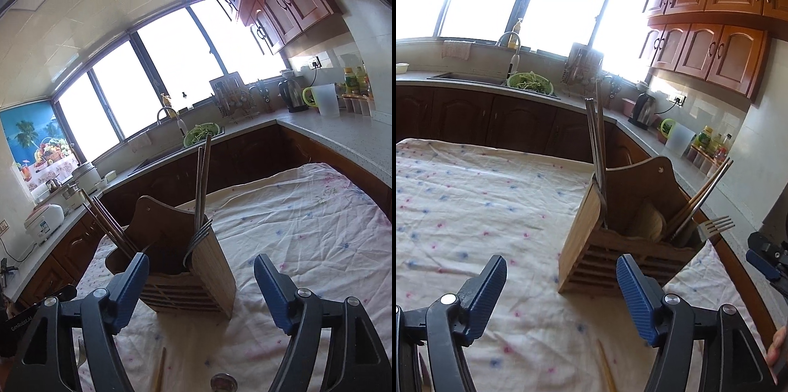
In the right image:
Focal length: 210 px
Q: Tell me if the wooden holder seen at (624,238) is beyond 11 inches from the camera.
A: No
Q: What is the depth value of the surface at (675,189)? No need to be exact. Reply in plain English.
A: The surface at (675,189) sits 10 inches from the camera.
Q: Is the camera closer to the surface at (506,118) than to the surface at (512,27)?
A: Yes
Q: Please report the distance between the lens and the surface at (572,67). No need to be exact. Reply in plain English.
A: From where the picture was taken, the surface at (572,67) is about 51 inches away.
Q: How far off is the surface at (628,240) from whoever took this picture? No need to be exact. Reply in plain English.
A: The surface at (628,240) appears at a camera distance of 8 inches.
